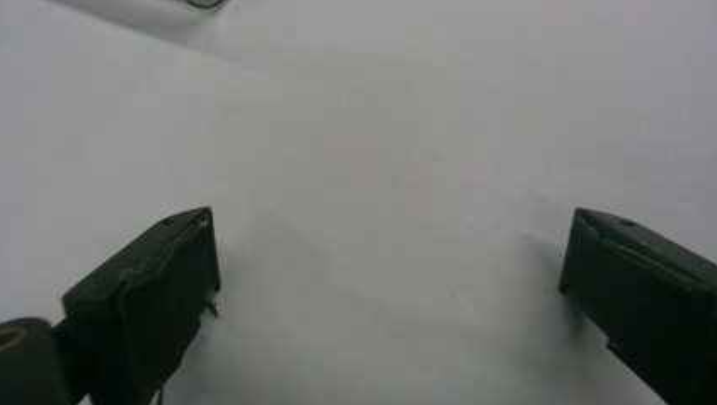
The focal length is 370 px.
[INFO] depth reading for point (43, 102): 0.129 m
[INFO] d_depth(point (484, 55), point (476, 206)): 0.024 m
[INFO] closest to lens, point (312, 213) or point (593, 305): Point (593, 305)
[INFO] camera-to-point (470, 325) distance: 0.101 m
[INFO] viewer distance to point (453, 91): 0.132 m
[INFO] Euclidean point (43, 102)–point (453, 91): 0.145 m
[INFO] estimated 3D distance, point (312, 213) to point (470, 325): 0.055 m
